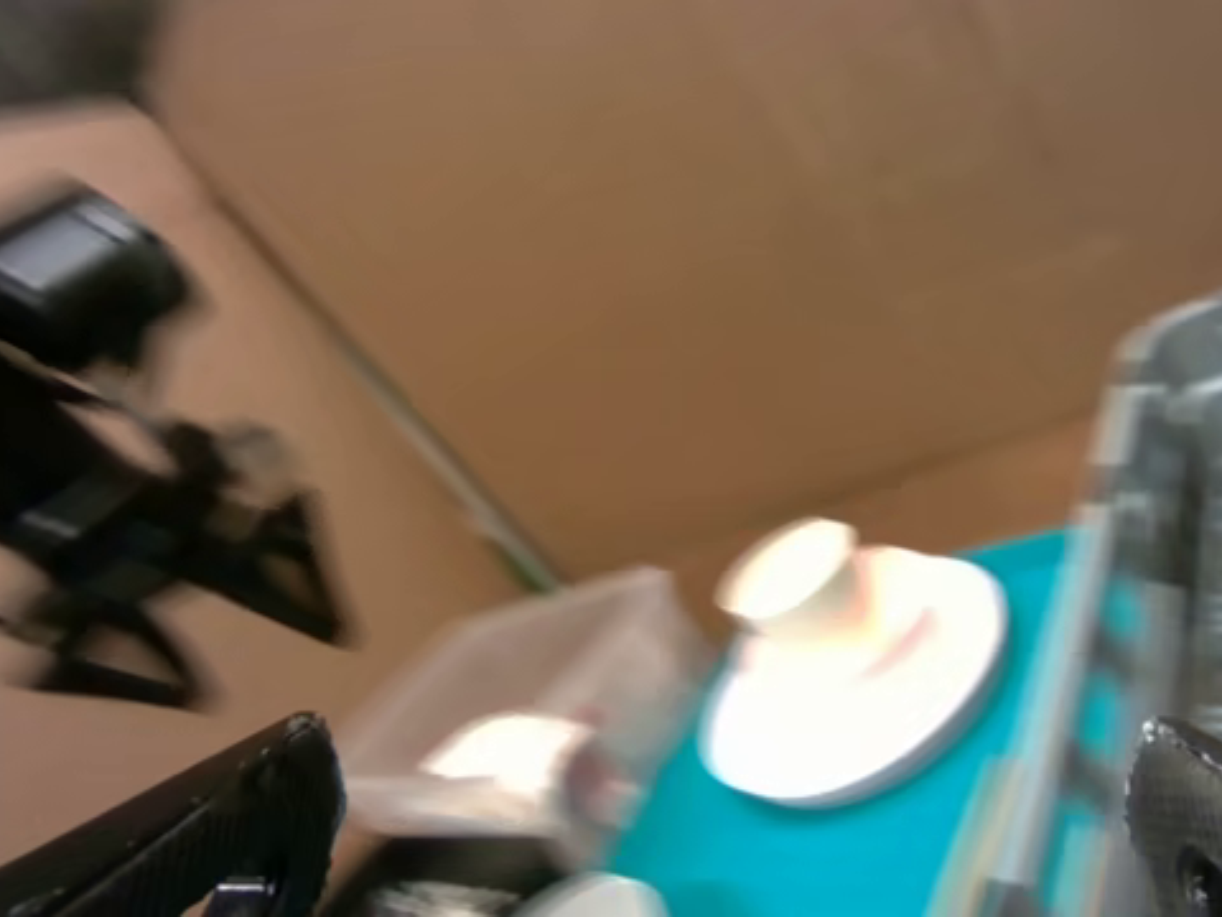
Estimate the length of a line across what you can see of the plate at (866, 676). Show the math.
Actual size ≈ 18.6 cm
Edge pixels: (718, 781), (1000, 593)
Apparent size = √((1000 − 718)² + (781 − 593)²) = 339 px
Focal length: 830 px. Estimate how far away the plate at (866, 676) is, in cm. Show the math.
Distance = focal length × actual size ÷ apparent size = 830 × 18.6 ÷ 339 = 45.5 cm
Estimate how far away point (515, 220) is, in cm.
80.4
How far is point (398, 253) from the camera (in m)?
0.908
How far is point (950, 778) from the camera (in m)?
0.383
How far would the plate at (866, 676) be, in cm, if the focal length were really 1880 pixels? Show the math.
Distance = focal length × actual size ÷ apparent size = 1880 × 18.6 ÷ 339 = 103.2 cm
